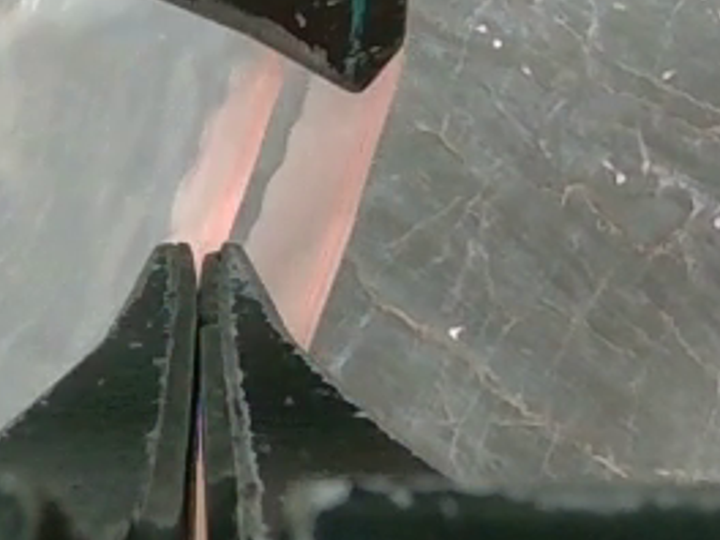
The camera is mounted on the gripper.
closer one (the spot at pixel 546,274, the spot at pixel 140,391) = The spot at pixel 140,391
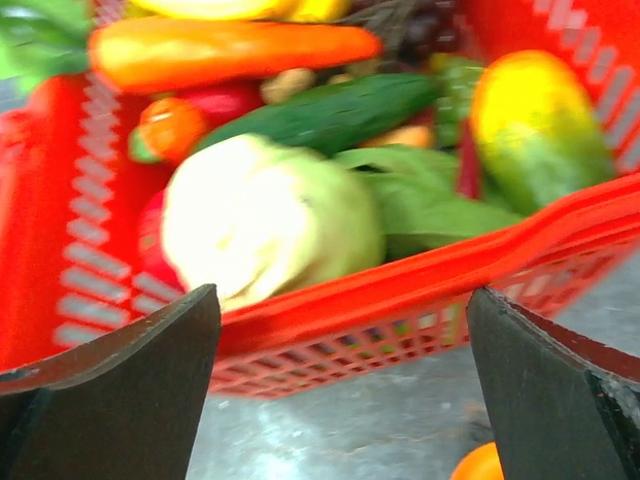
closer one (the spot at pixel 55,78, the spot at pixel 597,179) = The spot at pixel 597,179
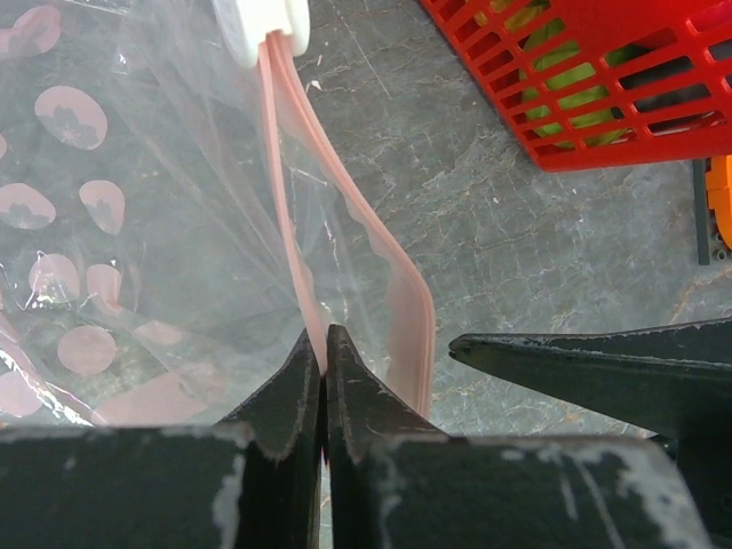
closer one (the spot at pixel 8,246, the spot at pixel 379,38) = The spot at pixel 8,246
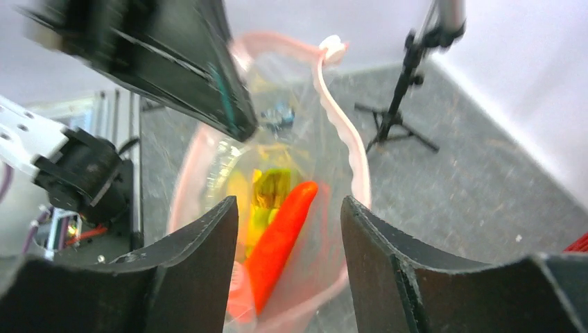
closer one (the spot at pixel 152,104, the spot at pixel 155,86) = The spot at pixel 155,86
